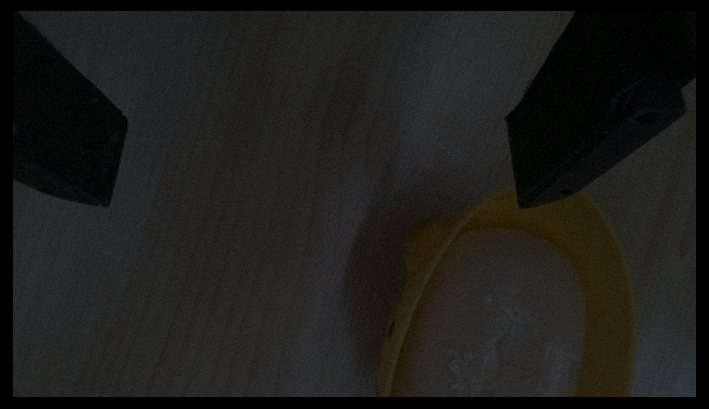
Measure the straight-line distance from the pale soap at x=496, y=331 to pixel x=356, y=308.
Approximately 2.4 inches.

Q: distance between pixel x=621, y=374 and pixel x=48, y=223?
It's about 8.1 inches.

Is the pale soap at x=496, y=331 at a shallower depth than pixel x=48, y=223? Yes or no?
Yes.

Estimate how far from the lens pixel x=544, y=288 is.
Somewhere near 4.8 inches.

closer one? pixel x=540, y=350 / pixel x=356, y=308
Pixel x=540, y=350 is nearer.

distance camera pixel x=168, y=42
Maybe 5.8 inches.

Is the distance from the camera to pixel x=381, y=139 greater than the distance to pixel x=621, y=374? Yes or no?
Yes.

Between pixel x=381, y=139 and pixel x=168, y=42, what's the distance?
The distance is about 3.5 inches.

